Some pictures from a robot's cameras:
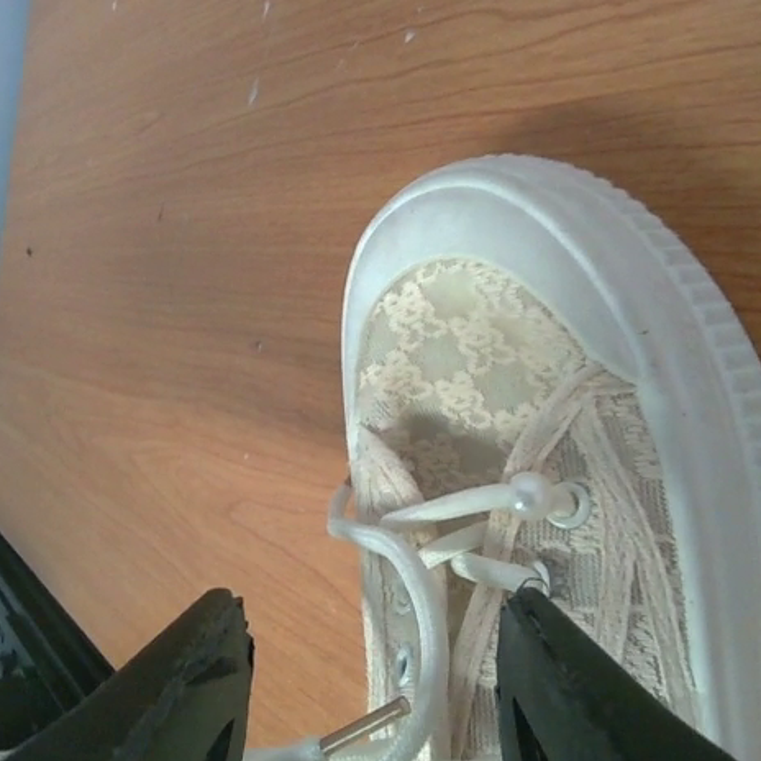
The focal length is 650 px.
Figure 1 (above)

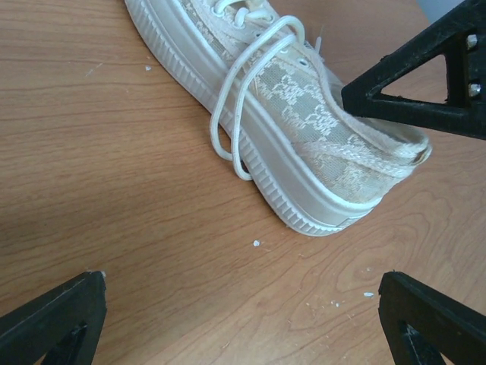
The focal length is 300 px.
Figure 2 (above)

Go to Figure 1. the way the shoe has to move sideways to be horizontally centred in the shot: left.
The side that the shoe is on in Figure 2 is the right.
